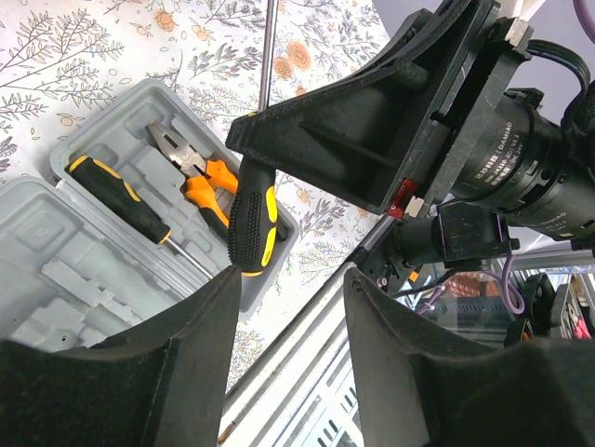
Question: Determine whether the orange-handled pliers at (205, 174) lies to the right or left of the gripper in image coordinates.
Answer: Left

Question: Is the direct distance between the screwdriver at (94, 174) and the gripper's fingertips at most 0.1 m? True or false?
Answer: False

Question: Would 0.23 m of travel straight ahead put the fingertips short of the orange-handled pliers at (205, 174)? True or false?
Answer: False

